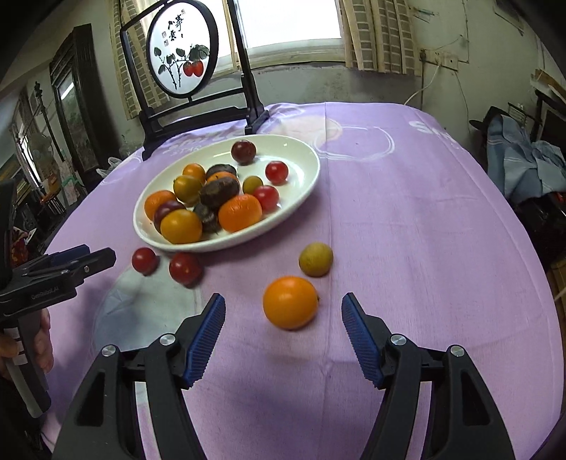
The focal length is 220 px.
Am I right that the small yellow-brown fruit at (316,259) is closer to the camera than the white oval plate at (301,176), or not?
Yes.
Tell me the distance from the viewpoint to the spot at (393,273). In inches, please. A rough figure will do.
About 6 in.
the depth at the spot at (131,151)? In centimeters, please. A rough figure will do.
About 122 cm.
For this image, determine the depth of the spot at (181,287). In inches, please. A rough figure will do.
About 8 in.
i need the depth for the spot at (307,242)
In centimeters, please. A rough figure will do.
About 21 cm.
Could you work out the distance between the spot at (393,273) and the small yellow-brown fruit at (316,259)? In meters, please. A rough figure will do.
About 0.07 m.
